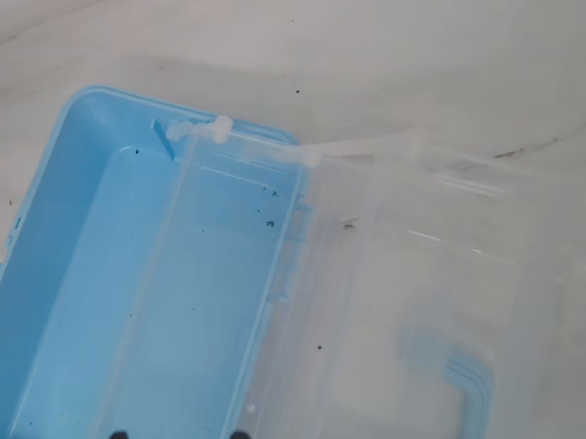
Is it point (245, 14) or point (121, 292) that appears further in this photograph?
point (245, 14)

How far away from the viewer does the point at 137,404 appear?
0.265 metres

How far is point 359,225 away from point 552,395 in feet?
0.437

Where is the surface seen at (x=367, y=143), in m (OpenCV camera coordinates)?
(0.046, -0.049, 0.318)

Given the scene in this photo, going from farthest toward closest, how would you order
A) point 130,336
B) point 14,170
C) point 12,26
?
point 12,26
point 14,170
point 130,336

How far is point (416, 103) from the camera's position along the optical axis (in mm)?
326

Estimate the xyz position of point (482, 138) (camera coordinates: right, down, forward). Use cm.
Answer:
(11.6, -5.0, 32.2)

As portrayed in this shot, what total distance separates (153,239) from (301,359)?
124mm

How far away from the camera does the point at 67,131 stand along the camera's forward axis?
23.8 centimetres

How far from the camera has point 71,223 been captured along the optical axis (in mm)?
271

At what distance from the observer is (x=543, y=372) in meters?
0.290

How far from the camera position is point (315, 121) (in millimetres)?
320

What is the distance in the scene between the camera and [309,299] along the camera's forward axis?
290mm

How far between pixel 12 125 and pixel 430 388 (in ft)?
1.158

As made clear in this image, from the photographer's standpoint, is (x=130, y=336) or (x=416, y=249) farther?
(x=416, y=249)

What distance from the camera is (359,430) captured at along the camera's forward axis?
0.900ft

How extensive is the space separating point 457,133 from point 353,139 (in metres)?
0.064

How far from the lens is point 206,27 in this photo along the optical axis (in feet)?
1.100

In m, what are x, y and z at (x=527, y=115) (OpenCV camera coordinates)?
(0.143, -0.063, 0.327)

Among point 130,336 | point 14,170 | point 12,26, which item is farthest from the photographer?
point 12,26

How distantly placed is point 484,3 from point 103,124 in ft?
0.916

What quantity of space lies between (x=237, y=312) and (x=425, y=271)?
12.0cm
